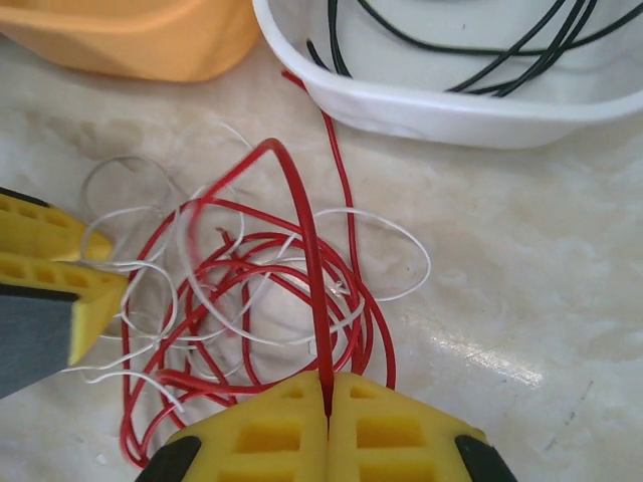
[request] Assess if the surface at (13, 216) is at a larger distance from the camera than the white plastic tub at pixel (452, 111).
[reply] Yes
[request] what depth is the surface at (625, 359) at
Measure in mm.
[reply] 177 mm
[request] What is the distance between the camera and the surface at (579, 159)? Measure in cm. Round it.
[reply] 19 cm
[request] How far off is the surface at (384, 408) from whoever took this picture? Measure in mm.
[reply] 73 mm
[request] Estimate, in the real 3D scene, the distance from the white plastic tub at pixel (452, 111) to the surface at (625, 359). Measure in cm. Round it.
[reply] 14 cm
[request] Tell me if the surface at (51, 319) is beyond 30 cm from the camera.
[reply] No
